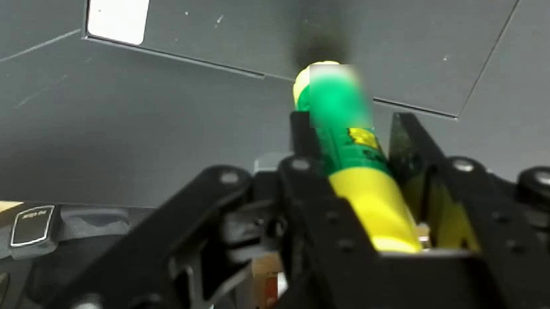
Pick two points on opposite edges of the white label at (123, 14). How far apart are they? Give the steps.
Physical span ≈ 2.7 cm
Edges: (89, 7), (146, 20)
Apparent span = √((146 - 89)² + (20 - 7)²) = 58 px
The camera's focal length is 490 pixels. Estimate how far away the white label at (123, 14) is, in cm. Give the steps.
Distance = focal length · physical span / apparent span = 490 · 2.7 / 58 = 22.8 cm
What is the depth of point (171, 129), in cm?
35.2
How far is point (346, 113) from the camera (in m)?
0.181
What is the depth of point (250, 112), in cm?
34.6
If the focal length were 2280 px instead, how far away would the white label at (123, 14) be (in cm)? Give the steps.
Distance = focal length · physical span / apparent span = 2280 · 2.7 / 58 = 106.1 cm
